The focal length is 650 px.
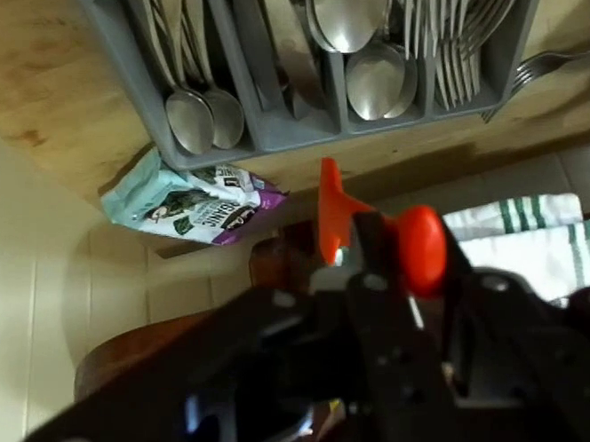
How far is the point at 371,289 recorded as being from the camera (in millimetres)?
126

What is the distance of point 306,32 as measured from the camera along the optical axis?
1.296 ft

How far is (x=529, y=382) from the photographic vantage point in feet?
0.32

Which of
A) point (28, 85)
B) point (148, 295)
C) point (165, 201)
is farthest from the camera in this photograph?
point (148, 295)

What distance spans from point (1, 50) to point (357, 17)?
22.9cm

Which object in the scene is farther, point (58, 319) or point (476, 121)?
point (58, 319)

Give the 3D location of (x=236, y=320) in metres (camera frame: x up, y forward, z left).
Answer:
(-0.017, 0.113, 0.010)

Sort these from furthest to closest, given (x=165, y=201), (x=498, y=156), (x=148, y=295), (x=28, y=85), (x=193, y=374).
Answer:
1. (x=148, y=295)
2. (x=498, y=156)
3. (x=165, y=201)
4. (x=28, y=85)
5. (x=193, y=374)

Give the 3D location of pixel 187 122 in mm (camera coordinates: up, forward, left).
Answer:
(71, 462, 77)

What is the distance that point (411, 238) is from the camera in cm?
14.8

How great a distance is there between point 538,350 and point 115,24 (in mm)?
330

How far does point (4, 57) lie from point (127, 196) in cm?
15.6

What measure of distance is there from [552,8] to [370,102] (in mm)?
145

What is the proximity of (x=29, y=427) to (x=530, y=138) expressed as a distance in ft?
2.10

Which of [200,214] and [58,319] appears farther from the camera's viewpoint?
[58,319]

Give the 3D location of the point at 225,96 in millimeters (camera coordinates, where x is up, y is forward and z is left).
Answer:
(87, 449, 49)

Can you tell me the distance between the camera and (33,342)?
2.654ft

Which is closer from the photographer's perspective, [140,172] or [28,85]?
[28,85]

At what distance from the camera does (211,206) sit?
56.3 centimetres

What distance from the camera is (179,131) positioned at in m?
0.47

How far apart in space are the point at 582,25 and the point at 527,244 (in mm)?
169

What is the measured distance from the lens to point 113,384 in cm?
9.8

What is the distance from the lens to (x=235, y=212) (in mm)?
585
